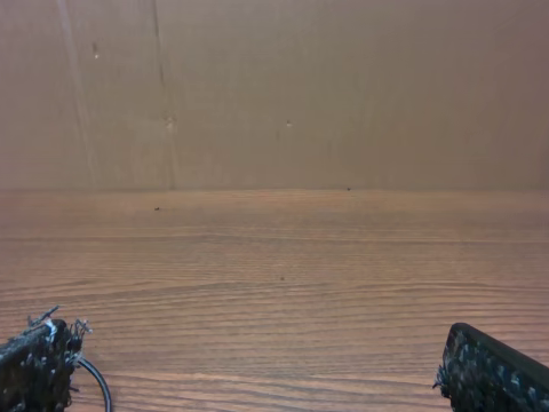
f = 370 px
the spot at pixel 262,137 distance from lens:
60.5 cm
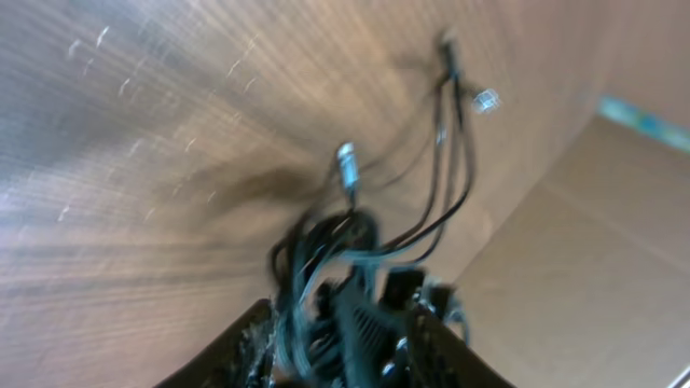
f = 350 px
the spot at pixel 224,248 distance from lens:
23.8 cm
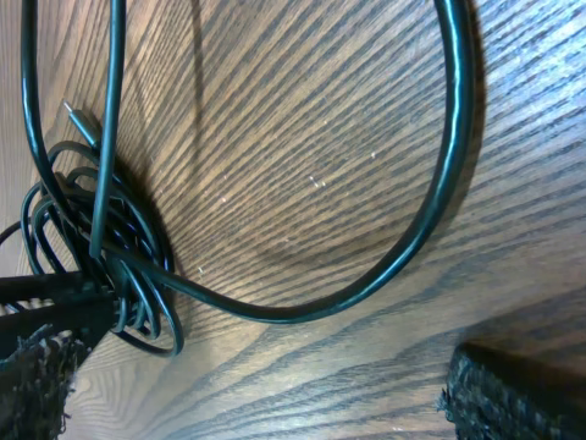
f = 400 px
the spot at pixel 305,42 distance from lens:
9.8 cm
